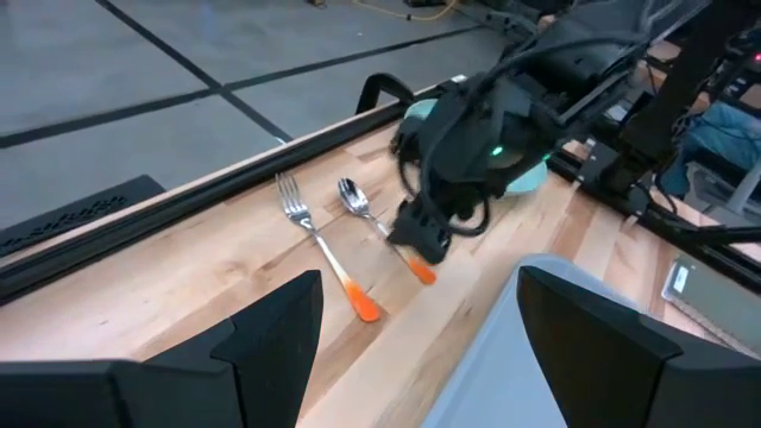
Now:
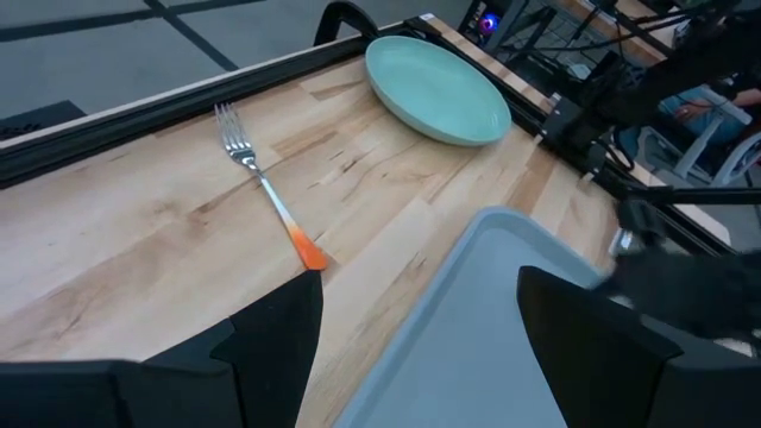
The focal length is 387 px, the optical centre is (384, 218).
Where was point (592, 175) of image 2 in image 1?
[636, 218]
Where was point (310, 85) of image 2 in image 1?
[356, 149]
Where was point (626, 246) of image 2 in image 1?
[680, 289]
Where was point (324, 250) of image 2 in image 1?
[375, 301]
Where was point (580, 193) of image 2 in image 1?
[625, 237]
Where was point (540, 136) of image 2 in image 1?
[577, 182]
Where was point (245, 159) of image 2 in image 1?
[302, 220]
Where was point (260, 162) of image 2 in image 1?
[316, 222]
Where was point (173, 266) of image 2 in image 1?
hidden
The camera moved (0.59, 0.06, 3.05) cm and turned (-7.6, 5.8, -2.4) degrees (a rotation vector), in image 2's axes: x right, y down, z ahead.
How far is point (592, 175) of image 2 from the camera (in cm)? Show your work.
Match in image 1: (636, 218)
Lens distortion: small
Corrected for the turn = (636, 218) rotated by (7.6, -5.8, 2.4) degrees = (586, 177)
Disparity in x = 586 - 592 = -6 px, too small to triangulate
Depth by eye: about 65.8 cm
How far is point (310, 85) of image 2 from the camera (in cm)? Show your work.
Match in image 1: (356, 149)
Lens distortion: small
Corrected for the turn = (356, 149) rotated by (7.6, -5.8, 2.4) degrees = (319, 91)
Disparity in x = 319 - 310 = 9 px, too small to triangulate
Depth by eye: about 52.2 cm
